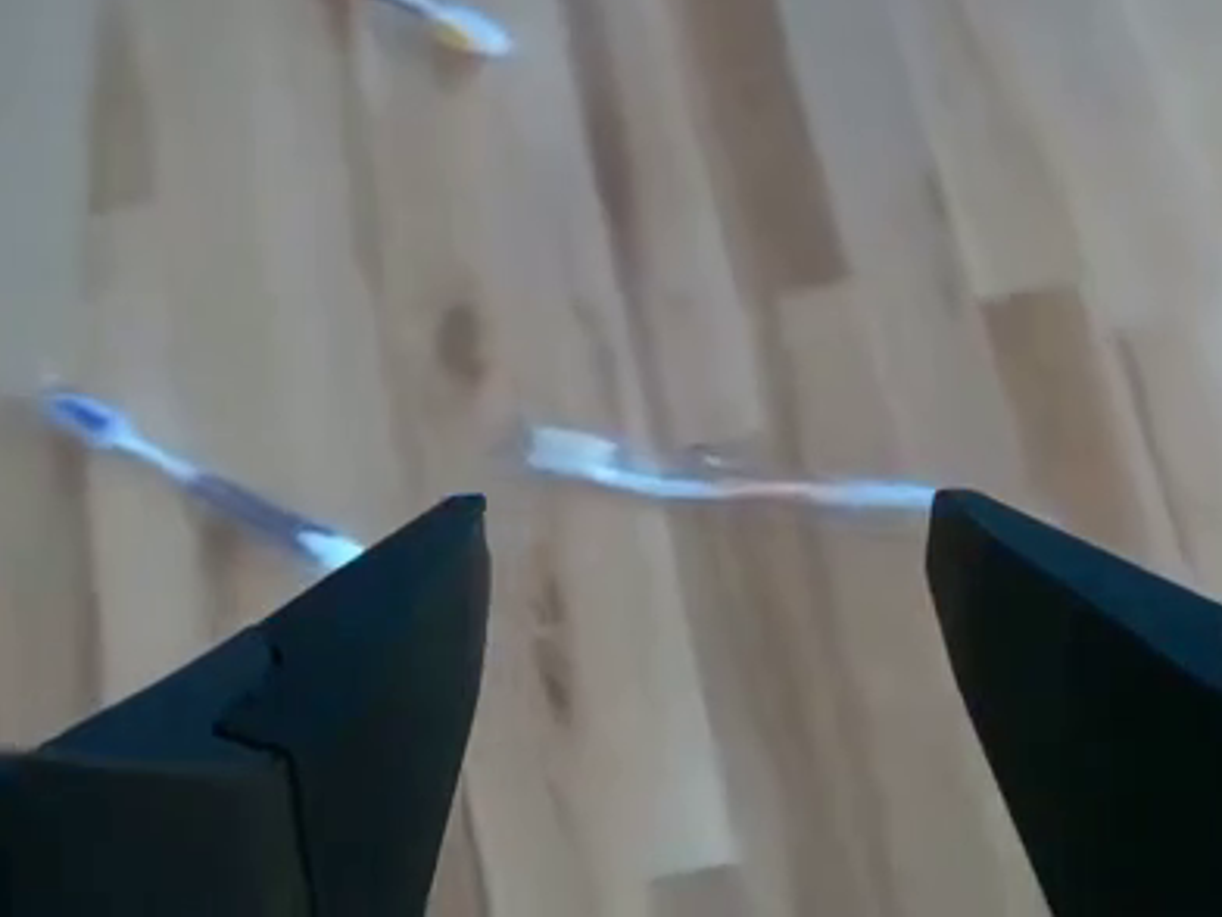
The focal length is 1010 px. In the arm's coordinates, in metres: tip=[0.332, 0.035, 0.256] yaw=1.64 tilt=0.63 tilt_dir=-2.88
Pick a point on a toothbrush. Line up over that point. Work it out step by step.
Toothbrush: at (721, 481)
Going straight down, the gripper lands at: (759, 594)
Error right in the picture ≈ -0.013 m
Error up in the picture ≈ 0.041 m
Picture right, in the arm's axes = (cos(yaw), sin(yaw)) = (cos(1.64), sin(1.64)) = (-0.069, 0.998)
Picture up, in the arm's axes = (-sin(yaw), cos(yaw)) = (-0.998, -0.069)
Move = error right × picture right + error up × picture up = -0.013 × (-0.069, 0.998) + 0.041 × (-0.998, -0.069) = (-0.040, -0.016) m
Goal = tip + move = (0.332, 0.035) + (-0.040, -0.016) = (0.292, 0.019) m
Length of the move = √((-0.040)² + (-0.016)²) = 0.043 m
Lined up to begin with (within 0.02 m)? 0.043 ≥ 0.02, so no
